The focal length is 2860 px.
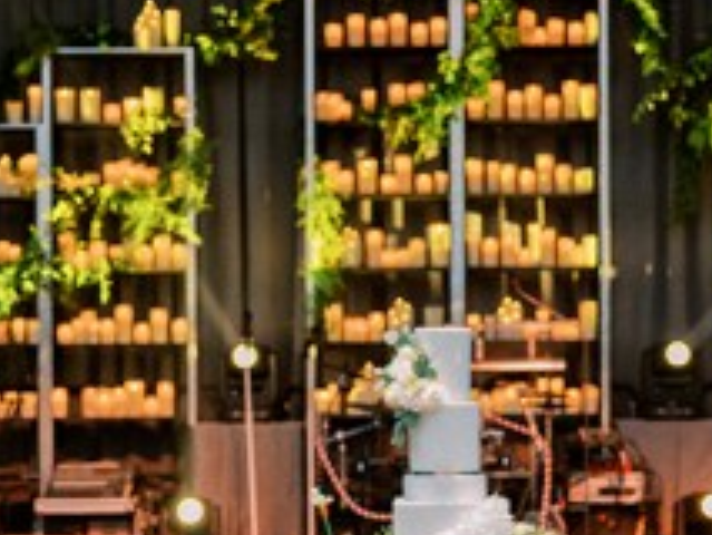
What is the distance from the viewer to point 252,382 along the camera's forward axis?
13.0m

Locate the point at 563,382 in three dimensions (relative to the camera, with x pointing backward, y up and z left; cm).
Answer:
(-1323, -53, -96)

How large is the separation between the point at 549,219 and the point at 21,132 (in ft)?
8.36

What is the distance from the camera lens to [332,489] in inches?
510

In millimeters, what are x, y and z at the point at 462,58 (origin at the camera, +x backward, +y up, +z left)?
(-13290, 968, -497)

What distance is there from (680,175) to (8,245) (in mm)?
3196

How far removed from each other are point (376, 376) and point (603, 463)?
4.43m

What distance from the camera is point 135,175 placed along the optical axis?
1334cm

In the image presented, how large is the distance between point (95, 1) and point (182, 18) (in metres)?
0.43

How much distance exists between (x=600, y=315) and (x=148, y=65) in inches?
97.2

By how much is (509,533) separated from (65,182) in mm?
5443

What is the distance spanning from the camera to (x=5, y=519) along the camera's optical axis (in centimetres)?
1331

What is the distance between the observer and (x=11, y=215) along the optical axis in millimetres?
13862

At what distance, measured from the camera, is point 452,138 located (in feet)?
44.0

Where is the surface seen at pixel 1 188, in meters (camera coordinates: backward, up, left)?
(-13.36, 0.36, 1.65)

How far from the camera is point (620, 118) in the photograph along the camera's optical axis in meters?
13.9

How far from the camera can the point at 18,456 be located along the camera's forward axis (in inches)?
539

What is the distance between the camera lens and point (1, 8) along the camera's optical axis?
551 inches
